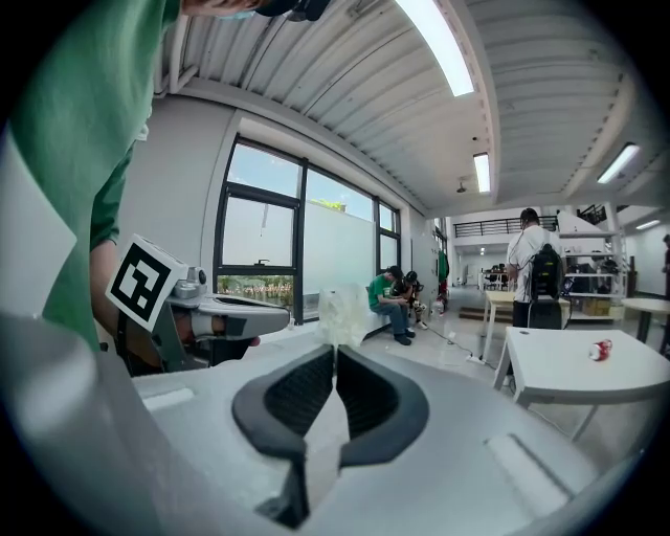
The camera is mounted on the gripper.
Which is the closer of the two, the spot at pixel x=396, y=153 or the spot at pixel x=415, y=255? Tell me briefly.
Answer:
The nearer one is the spot at pixel x=396, y=153.
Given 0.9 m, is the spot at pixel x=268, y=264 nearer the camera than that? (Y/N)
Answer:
N.
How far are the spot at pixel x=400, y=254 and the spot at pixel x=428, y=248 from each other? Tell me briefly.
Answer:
Roughly 0.69 m in a straight line.
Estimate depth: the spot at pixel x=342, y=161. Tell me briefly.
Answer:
Looks like 2.03 m.
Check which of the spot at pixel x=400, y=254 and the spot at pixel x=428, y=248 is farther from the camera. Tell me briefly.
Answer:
The spot at pixel x=400, y=254.
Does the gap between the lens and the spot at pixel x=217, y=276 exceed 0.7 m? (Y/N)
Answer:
Y.
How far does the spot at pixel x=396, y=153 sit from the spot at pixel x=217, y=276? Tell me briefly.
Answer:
Best guess: 2.95 m.
